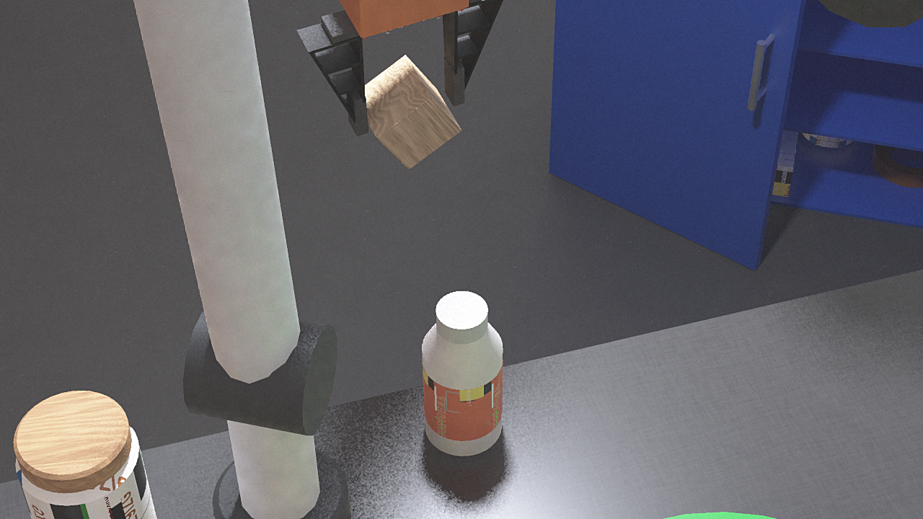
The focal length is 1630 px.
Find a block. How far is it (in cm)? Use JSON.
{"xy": [408, 113], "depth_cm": 105.9}
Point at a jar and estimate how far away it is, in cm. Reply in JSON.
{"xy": [81, 460], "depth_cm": 82.7}
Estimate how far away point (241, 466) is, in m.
0.893
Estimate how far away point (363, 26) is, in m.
0.985
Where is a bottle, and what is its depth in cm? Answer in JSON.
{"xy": [462, 377], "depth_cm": 94.5}
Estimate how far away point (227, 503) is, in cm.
93.1
